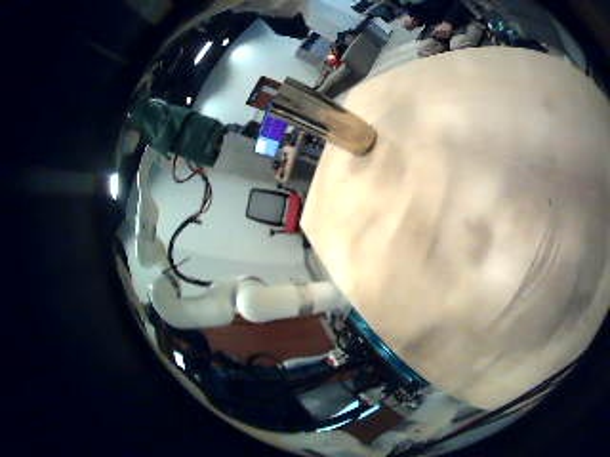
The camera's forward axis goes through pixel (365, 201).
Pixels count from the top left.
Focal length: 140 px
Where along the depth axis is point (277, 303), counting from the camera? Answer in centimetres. Approx. 26.4 cm
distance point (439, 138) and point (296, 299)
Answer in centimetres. Approx. 51.1 cm
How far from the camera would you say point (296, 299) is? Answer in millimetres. Approx. 304 mm
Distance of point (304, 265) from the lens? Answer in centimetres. Approx. 201.9 cm
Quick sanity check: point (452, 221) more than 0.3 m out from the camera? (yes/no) No
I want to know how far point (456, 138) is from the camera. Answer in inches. Approx. 9.0 in
